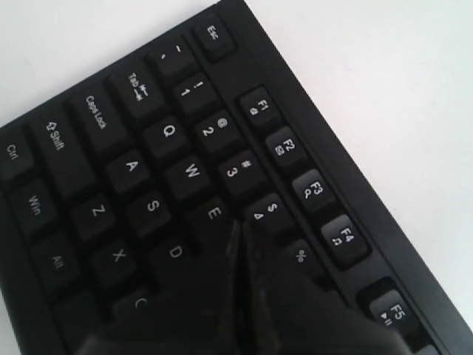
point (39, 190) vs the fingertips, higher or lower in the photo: Higher
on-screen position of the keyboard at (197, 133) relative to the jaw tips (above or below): Above
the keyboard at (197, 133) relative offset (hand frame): Left 16 mm, up 34 mm, forward 37 mm
